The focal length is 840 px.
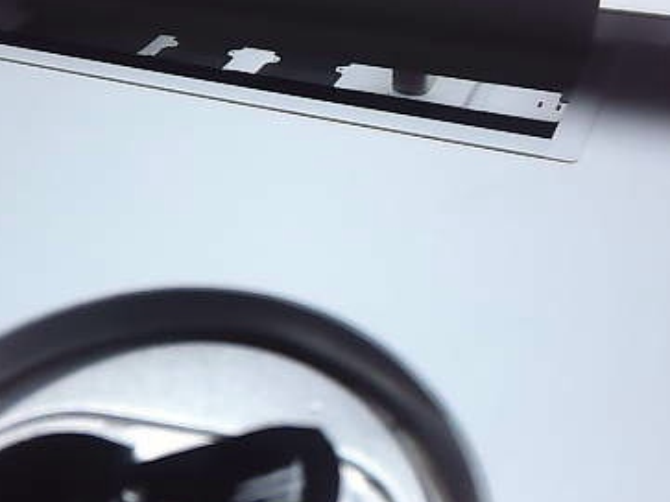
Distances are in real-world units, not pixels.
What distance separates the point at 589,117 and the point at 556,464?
7.73 inches

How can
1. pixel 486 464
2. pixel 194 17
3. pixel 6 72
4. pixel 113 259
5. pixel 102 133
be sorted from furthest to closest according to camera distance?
pixel 194 17, pixel 6 72, pixel 102 133, pixel 113 259, pixel 486 464

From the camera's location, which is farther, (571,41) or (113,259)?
(571,41)

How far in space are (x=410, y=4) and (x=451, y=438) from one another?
0.908 feet

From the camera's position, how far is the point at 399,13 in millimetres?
455

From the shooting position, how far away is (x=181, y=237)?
0.33 meters

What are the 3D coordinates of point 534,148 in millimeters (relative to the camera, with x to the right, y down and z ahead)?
(86, -44, 367)

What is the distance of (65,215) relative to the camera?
345mm

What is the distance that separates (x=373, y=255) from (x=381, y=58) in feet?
0.53

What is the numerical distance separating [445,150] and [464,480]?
0.18 metres

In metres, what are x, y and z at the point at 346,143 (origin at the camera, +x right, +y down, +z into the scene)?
(0.005, -0.049, 0.379)

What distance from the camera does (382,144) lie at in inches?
14.81

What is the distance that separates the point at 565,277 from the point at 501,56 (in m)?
0.17

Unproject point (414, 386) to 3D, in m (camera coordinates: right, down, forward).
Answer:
(0.024, 0.042, 0.260)

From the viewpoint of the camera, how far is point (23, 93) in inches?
16.98

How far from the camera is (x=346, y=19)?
1.541ft

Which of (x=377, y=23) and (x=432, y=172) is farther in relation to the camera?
(x=377, y=23)

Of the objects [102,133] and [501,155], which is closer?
[501,155]

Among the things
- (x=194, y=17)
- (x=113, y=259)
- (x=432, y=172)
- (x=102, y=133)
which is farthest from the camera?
(x=194, y=17)

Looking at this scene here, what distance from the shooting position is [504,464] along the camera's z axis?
0.785 ft

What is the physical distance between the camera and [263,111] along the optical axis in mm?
405

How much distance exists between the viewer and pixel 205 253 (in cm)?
32.0

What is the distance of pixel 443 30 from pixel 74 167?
0.21m
